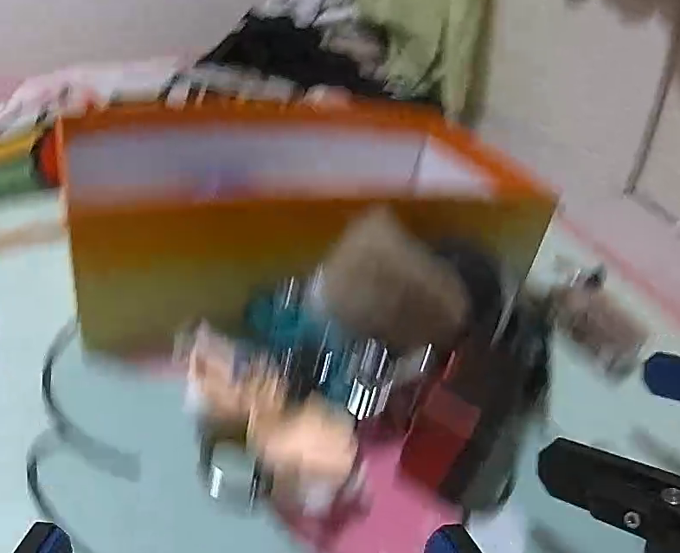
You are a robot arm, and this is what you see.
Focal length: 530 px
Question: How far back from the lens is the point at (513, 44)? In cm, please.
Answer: approx. 111.2cm

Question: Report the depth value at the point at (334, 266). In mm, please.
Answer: approx. 185mm

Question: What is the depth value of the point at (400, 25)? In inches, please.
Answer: approx. 47.9in

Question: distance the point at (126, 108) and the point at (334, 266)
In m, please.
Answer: approx. 0.159m

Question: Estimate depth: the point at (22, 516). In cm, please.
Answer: approx. 12.8cm

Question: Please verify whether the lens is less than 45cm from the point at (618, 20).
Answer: no

